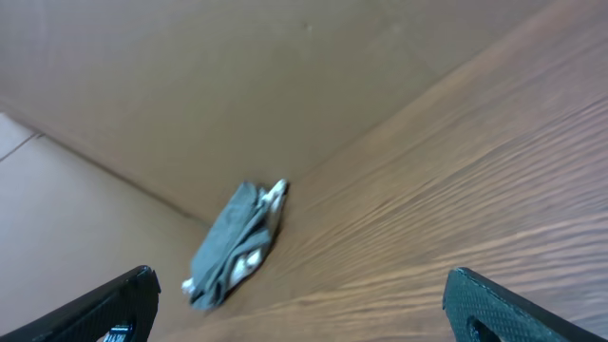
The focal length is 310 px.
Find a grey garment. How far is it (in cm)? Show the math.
Position in the image: (239, 234)
Endpoints: (196, 307), (264, 201)
Span in pixels = √((264 - 196)² + (307 - 201)²) = 126 px
Physical span ≈ 27.9 cm
Distance from the camera = focal length × physical span / span in pixels = 310 × 27.9 / 126 = 68.6 cm
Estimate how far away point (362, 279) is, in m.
0.37
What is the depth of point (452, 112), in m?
0.46
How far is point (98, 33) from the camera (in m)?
0.66
